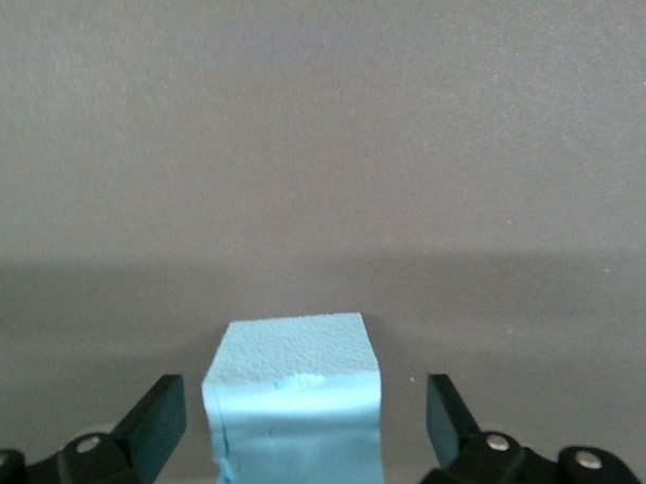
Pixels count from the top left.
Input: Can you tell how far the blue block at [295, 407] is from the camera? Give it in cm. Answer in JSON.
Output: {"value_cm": 13.0}
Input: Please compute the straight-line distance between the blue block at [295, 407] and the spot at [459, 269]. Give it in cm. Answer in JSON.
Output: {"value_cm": 9.9}
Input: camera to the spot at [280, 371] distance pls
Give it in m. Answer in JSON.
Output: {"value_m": 0.137}
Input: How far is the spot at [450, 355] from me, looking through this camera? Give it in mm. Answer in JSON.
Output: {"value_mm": 194}
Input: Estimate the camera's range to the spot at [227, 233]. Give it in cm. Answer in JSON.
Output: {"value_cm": 17.7}
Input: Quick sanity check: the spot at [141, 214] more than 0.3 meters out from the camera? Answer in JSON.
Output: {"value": false}
